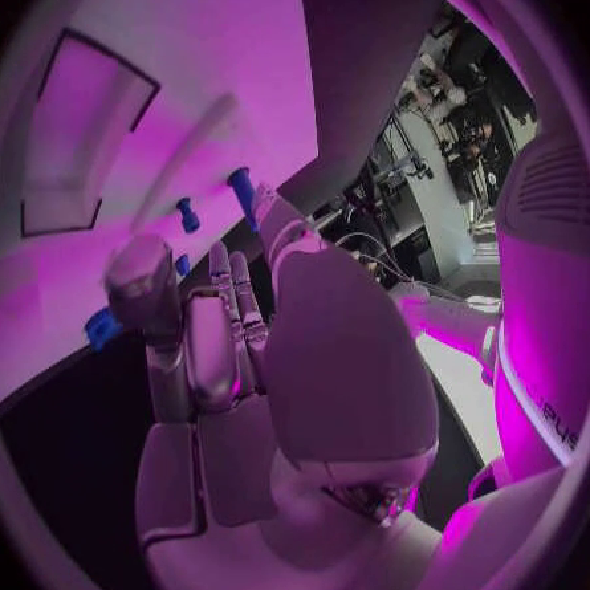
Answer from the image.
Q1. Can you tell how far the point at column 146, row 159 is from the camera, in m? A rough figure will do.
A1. 0.06m

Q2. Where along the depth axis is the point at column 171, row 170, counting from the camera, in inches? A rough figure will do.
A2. 3in

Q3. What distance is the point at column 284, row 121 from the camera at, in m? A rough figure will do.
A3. 0.11m

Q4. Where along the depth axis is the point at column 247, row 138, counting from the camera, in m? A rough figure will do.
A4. 0.11m

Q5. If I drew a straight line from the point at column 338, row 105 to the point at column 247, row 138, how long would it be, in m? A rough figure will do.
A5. 0.10m

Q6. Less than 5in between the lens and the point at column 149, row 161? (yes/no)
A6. yes

